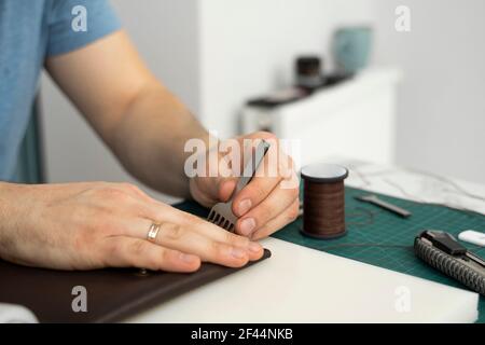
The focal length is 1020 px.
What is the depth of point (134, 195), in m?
0.99
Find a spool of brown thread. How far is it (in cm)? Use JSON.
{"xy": [323, 201], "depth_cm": 104.8}
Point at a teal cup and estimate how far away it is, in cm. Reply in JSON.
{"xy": [352, 49], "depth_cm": 211.5}
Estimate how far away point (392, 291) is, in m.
0.91
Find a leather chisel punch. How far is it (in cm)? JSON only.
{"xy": [225, 208], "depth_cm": 104.1}
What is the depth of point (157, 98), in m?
1.31
